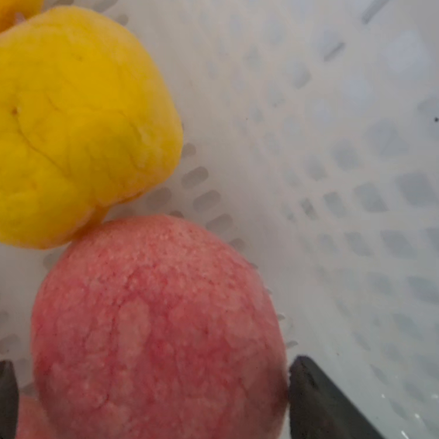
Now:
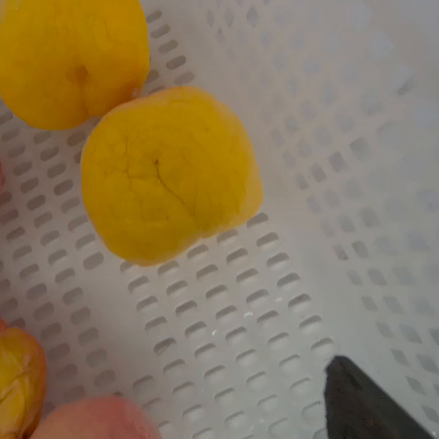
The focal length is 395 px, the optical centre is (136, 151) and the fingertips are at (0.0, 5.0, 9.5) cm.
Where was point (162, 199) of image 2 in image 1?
[26, 160]
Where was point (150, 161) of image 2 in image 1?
[6, 111]
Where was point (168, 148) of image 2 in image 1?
[27, 90]
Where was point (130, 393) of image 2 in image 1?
[38, 390]
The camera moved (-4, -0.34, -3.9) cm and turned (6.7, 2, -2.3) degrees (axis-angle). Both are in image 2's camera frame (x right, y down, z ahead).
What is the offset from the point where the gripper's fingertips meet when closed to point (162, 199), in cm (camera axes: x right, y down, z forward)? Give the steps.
In image 1: (26, 160)
Lens distortion: small
Corrected for the turn = (26, 160) rotated by (-6.7, -2, 2.3) degrees = (9, 202)
Shift in x = 9 - 162 = -153 px
Pixels from centre = 9 - 136 = -127 px
Depth = (focal length * move right - pixels from centre * move ahead) / shift = (395 * (-4) - (-127) * (-3.9)) / (-153) = (-1580 - 495.3) / (-153) = -2075.3 / (-153) = 13.6 cm
Right of the camera ~ 0.9 cm
Down from the camera ~ 1.5 cm
Offset = (right, down, depth) - fingertips = (0.9, 1.5, 13.6) - (0.0, 5.0, 9.5) = (0.9, -3.5, 4.1) cm
If I closed now, would that point be between the fingertips? no
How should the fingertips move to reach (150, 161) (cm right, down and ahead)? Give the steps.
In image 1: (6, 111)
Lens distortion: small
Corrected for the turn = (6, 111) rotated by (-6.7, -2, 2.3) degrees = (-8, 152)
Shift in x = -8 - 150 = -158 px
Pixels from centre = -8 - 136 = -144 px
Depth = (focal length * move right - pixels from centre * move ahead) / shift = (395 * (-4) - (-144) * (-3.9)) / (-158) = (-1580 - 561.6) / (-158) = -2141.6 / (-158) = 13.6 cm
Right of the camera = (x - centre x) * depth / focal length = (150 - 136) * 13.6 / 395 = 0.5 cm
Down from the camera = (y - centre y) * depth / focal length = (161 - 151) * 13.6 / 395 = 0.3 cm
Offset = (right, down, depth) - fingertips = (0.5, 0.3, 13.6) - (0.0, 5.0, 9.5) = (0.5, -4.7, 4.1) cm
If I closed now, would that point be between the fingertips? no
